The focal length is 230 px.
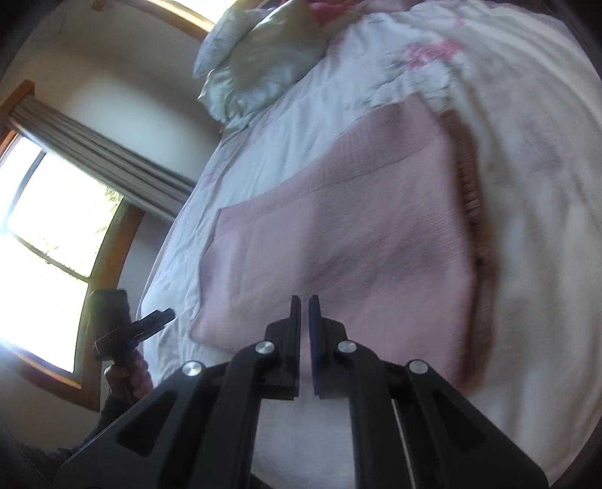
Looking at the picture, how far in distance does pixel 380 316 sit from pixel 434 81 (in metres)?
0.288

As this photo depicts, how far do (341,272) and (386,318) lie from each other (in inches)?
2.00

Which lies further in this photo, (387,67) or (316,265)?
(387,67)

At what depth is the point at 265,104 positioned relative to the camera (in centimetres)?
74.7

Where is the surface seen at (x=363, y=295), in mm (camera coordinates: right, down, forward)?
(43, 36, 156)

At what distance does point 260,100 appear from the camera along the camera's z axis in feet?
2.434

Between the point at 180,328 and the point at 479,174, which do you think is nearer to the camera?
the point at 479,174

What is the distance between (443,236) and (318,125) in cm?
32.1

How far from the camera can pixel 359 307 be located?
15.8 centimetres

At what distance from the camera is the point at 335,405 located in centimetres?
14.4

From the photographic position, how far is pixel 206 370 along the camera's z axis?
0.204 ft

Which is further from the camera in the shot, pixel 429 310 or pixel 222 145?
pixel 222 145

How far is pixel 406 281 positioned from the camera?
13.3cm

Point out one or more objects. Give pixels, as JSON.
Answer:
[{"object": "curtained window", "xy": [38, 207]}]

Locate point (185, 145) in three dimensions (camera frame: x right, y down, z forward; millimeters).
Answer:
(-971, -824, 1615)

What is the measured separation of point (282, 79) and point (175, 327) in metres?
0.846

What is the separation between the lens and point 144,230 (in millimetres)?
1293

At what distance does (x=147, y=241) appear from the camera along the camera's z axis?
51.21 inches
